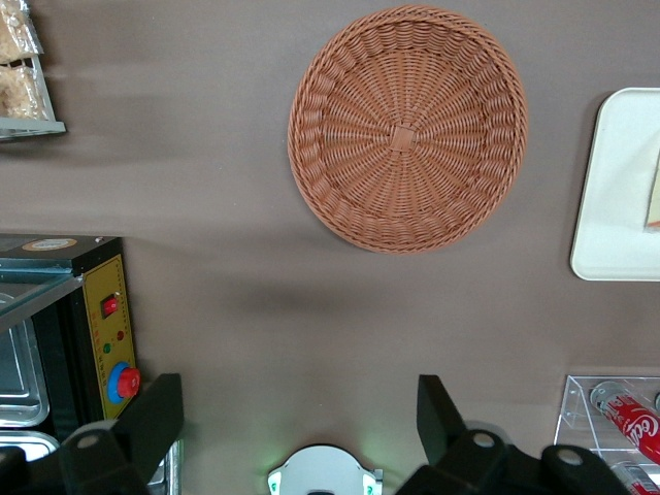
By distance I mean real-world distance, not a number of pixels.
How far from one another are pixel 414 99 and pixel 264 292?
347mm

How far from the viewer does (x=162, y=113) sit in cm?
54.0

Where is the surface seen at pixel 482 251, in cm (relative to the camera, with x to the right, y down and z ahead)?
(22.0, -0.3, 58.8)

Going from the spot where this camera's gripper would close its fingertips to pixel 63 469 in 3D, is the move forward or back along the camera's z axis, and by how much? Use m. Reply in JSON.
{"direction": "back", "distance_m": 0.069}

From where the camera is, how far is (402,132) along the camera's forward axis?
529 mm

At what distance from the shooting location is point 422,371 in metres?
0.647

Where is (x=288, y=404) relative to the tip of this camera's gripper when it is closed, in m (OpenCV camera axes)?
(-0.063, 0.202, 0.505)

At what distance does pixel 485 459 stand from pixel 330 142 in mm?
483

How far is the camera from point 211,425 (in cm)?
68.2

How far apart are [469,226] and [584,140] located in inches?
7.97

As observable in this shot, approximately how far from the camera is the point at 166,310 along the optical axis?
0.622 metres

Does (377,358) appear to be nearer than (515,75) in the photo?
No

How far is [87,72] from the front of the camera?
526mm

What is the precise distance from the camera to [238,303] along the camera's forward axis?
2.026 feet

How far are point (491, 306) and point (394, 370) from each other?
18.3 centimetres

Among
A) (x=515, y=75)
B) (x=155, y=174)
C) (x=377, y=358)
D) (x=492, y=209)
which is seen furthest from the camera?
(x=377, y=358)

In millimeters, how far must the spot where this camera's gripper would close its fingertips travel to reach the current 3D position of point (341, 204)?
402

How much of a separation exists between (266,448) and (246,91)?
1.900ft

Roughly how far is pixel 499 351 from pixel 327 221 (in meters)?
0.354

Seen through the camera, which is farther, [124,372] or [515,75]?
[124,372]

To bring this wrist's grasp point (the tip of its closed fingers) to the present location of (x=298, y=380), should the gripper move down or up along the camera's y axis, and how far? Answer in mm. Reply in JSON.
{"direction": "down", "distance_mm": 156}

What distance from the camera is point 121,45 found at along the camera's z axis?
1.695 feet

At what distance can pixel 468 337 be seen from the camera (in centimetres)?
62.9

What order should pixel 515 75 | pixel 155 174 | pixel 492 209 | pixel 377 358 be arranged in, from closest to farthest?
pixel 515 75 → pixel 492 209 → pixel 155 174 → pixel 377 358

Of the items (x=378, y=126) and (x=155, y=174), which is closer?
(x=378, y=126)

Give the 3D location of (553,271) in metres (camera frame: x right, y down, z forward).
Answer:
(0.330, 0.028, 0.595)

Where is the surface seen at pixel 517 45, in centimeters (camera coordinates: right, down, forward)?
(23.7, -26.6, 51.0)
